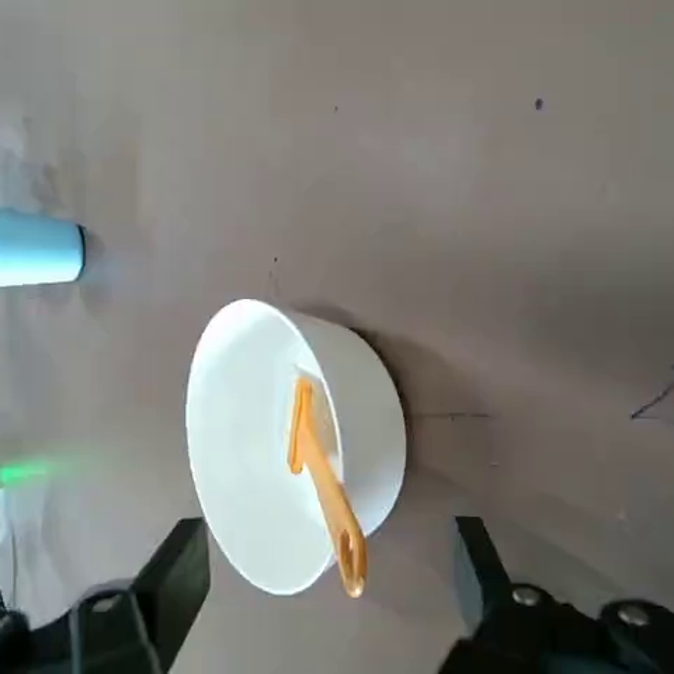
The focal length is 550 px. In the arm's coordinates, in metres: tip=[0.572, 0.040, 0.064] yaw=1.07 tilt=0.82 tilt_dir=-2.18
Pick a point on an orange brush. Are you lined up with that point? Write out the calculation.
Orange brush: pixel (326, 485)
Where the gripper would land if lowered vertically: (472, 481)
Error right in the picture ≈ -0.029 m
Error up in the picture ≈ 0.003 m
Picture right, in the arm's axes = (cos(yaw), sin(yaw)) = (cos(1.07), sin(1.07)) = (0.480, 0.877)
Picture up, in the arm's axes = (-sin(yaw), cos(yaw)) = (-0.877, 0.480)
Move = error right · picture right + error up · picture up = -0.029 · (0.480, 0.877) + 0.003 · (-0.877, 0.480) = (-0.017, -0.024) m
Target = tip + move = (0.572, 0.040) + (-0.017, -0.024) = (0.555, 0.016) m
Distance to move = √((-0.017)² + (-0.024)²) = 0.029 m
Lined up (within 0.02 m)? 0.029 ≥ 0.02, so no
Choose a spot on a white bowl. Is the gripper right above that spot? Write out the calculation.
White bowl: pixel (250, 462)
Where the gripper would land if lowered vertically: (472, 481)
Error right in the picture ≈ -0.120 m
Error up in the picture ≈ -0.011 m, ignoring height (the point only appears above the landing spot because of the viewpoint)
Picture right, in the arm's axes = (cos(yaw), sin(yaw)) = (cos(1.07), sin(1.07)) = (0.480, 0.877)
Picture up, in the arm's axes = (-sin(yaw), cos(yaw)) = (-0.877, 0.480)
Move = error right · picture right + error up · picture up = -0.120 · (0.480, 0.877) + (-0.011) · (-0.877, 0.480) = (-0.048, -0.111) m
Target = tip + move = (0.572, 0.040) + (-0.048, -0.111) = (0.524, -0.071) m
Distance to move = √((-0.048)² + (-0.111)²) = 0.121 m
Lined up (within 0.02 m)? 0.121 ≥ 0.02, so no
